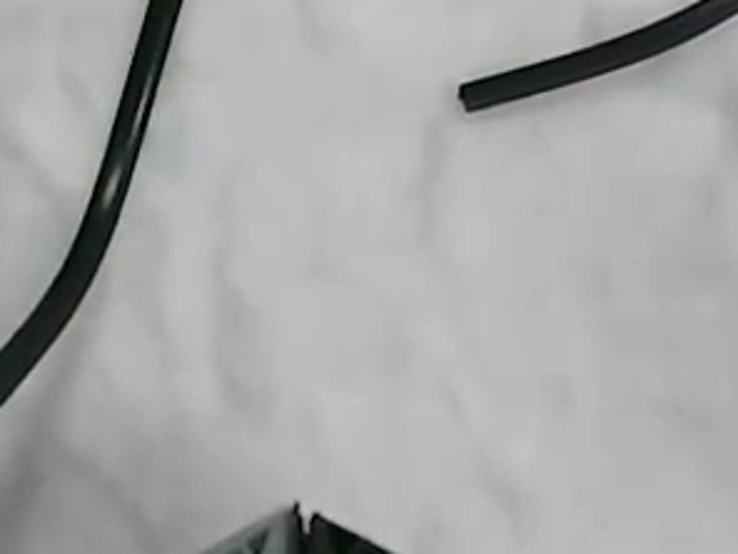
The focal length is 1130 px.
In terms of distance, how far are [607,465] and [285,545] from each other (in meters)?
0.05

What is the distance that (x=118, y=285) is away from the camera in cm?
16.8

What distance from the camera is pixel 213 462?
0.535 ft

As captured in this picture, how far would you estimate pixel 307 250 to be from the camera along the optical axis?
0.16 m

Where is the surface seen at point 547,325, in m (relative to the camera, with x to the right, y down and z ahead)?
(0.024, 0.007, 0.156)

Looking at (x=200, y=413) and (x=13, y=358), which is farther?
(x=200, y=413)

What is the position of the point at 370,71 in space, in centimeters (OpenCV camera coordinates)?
(0.0, -2.9, 16.3)

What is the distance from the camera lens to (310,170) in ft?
0.54

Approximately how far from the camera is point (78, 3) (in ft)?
0.57

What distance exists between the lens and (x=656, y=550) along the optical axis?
0.496 ft

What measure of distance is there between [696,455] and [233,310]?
0.221ft

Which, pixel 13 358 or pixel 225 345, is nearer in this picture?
pixel 13 358

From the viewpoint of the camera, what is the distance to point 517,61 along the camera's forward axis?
15.9 centimetres

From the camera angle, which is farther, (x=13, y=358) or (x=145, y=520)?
(x=145, y=520)

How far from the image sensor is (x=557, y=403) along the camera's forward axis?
15.5 cm

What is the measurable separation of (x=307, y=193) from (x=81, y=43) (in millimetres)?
43

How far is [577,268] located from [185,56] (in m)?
0.07

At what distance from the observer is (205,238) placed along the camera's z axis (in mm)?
166

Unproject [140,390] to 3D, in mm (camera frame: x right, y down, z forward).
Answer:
(-34, 17, 166)

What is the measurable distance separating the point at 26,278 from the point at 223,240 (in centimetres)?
3.2
